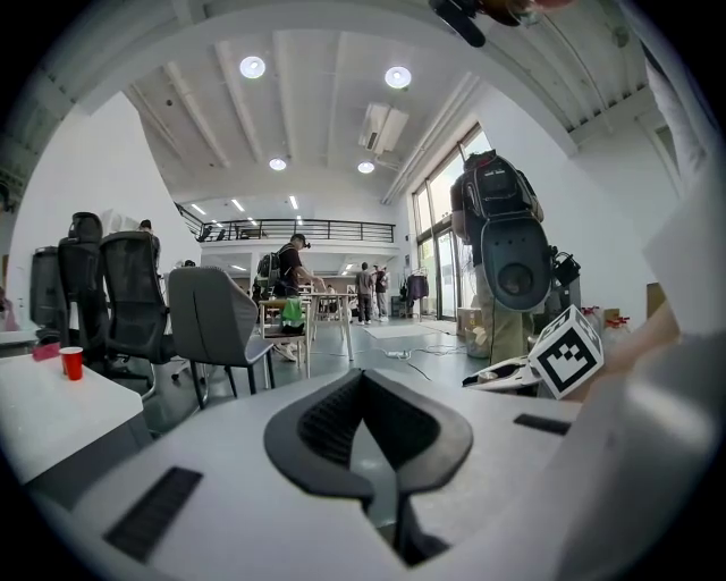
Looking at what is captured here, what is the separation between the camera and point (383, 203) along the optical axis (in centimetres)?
699.2

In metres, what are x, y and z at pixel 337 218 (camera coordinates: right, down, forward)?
(-1.002, -2.793, 6.586)

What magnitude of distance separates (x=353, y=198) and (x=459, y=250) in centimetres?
484.3

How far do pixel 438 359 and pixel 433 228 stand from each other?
419.4 cm

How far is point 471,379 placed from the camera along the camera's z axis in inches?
9.02

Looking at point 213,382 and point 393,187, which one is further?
point 393,187

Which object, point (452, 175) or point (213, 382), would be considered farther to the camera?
point (452, 175)

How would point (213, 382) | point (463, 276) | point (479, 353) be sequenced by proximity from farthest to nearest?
point (463, 276), point (479, 353), point (213, 382)

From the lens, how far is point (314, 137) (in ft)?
15.625

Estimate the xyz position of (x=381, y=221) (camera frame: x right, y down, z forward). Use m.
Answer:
(0.827, -2.794, 6.970)

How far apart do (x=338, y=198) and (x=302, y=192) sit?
4.882ft

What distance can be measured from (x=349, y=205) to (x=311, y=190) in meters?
1.705

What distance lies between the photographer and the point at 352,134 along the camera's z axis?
4566 mm

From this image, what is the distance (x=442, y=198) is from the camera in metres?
4.531

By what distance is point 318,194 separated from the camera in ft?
20.636

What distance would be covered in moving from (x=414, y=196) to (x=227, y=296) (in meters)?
7.051

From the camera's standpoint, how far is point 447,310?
4.652 meters

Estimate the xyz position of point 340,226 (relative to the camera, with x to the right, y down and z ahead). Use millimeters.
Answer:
(-857, -2448, 6586)

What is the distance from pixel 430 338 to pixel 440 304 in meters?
2.421

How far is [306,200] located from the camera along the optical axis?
6524mm

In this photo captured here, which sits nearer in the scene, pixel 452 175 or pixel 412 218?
pixel 452 175

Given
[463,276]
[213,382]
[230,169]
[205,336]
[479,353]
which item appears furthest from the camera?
[230,169]

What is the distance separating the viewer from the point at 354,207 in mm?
6704
